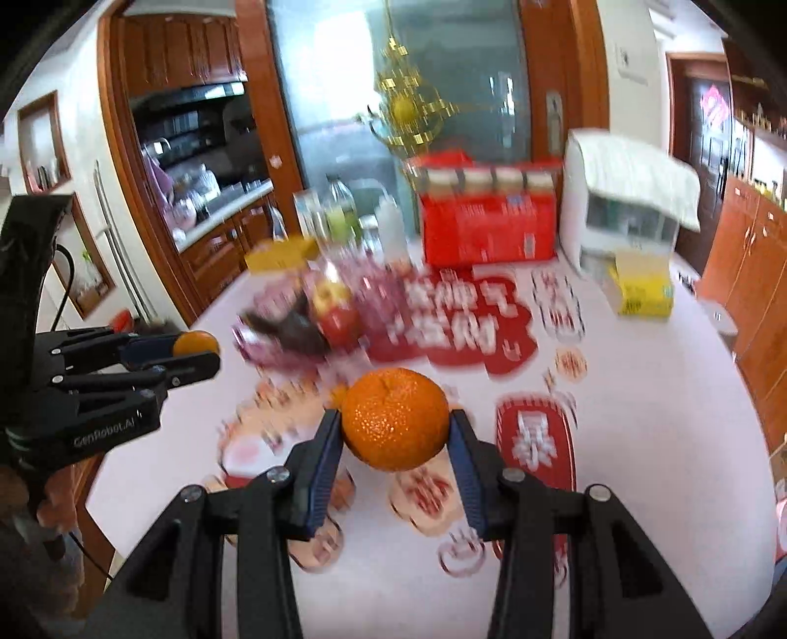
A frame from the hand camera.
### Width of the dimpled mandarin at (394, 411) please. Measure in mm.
around 40 mm

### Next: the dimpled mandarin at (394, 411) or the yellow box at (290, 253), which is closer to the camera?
the dimpled mandarin

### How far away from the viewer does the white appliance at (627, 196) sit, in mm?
around 358 mm

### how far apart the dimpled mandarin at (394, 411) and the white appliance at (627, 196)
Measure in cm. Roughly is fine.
around 55 cm

